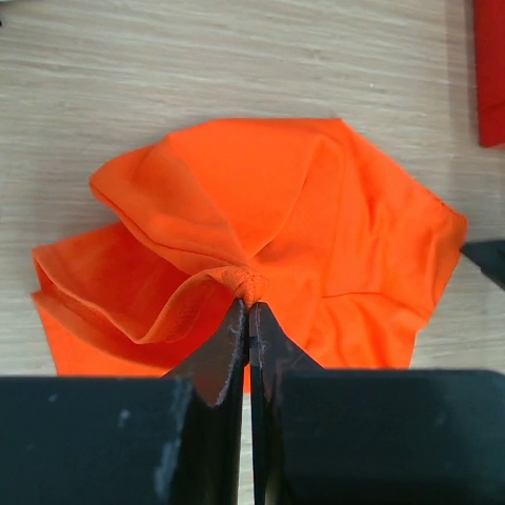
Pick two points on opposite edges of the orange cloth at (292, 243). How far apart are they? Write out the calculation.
Real span ≈ 44.0 cm
Opposite edges: (33, 252), (463, 238)
Span in the image = √((463 - 33)² + (252 - 238)²) = 430 px
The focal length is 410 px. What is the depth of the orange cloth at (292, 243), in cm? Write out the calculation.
Distance = focal length × real span / span in the image = 410 × 44.0 / 430 = 42.0 cm
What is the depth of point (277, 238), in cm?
40.5
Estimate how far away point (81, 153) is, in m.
0.374
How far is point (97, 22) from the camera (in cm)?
38.2
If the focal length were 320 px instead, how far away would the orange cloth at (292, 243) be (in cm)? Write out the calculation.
Distance = focal length × real span / span in the image = 320 × 44.0 / 430 = 32.7 cm
